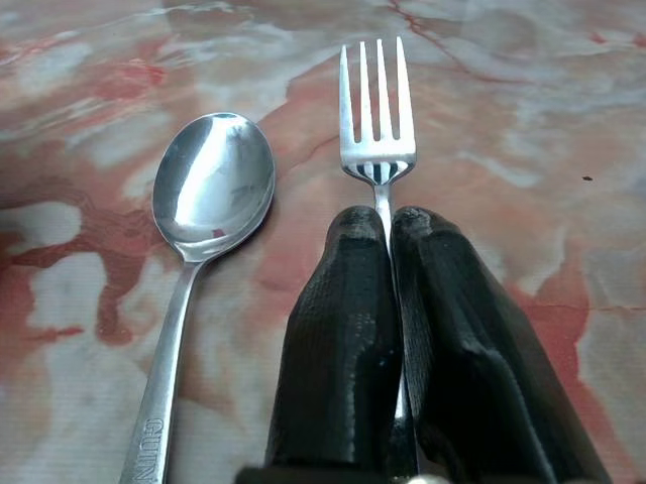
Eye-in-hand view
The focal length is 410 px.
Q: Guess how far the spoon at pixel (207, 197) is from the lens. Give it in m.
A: It's about 0.13 metres away.
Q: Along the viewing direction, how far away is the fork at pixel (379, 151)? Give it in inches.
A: 6 inches or so.
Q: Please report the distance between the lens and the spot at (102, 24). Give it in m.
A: Depth: 0.29 metres.
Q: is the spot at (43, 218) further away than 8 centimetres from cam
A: Yes.
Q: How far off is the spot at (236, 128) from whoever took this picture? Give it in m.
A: 0.14 metres from the camera.
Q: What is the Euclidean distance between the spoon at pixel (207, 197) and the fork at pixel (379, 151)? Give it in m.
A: Estimated: 0.06 metres.
